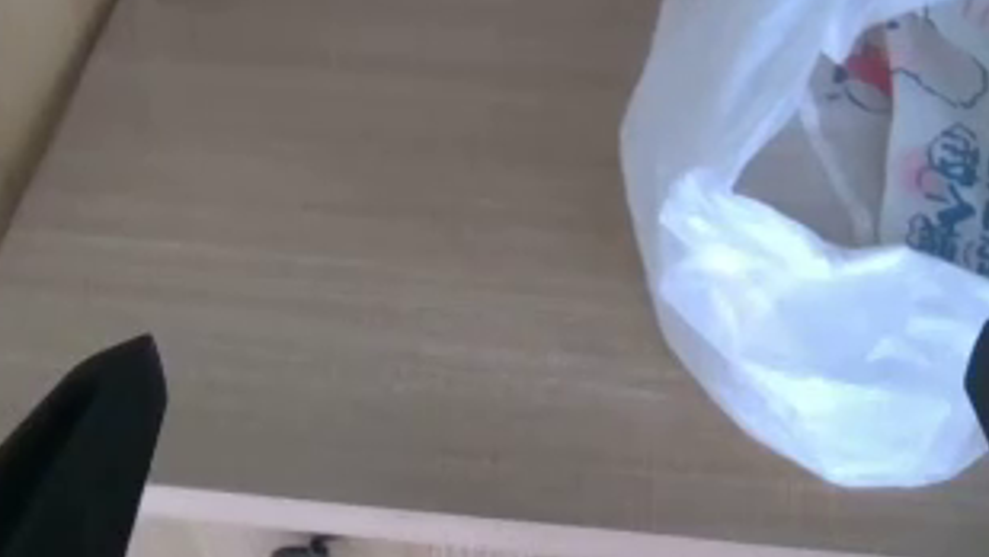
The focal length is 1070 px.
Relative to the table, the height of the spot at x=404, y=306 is zero millimetres.
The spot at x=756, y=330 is ninety millimetres above the table.
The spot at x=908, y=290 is ninety-five millimetres above the table.
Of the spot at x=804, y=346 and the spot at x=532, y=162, the spot at x=532, y=162 is lower.
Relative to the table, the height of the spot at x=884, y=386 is seventy-eight millimetres.
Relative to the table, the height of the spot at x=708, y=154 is one hundred forty-three millimetres.
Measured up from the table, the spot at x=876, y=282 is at ninety-eight millimetres.
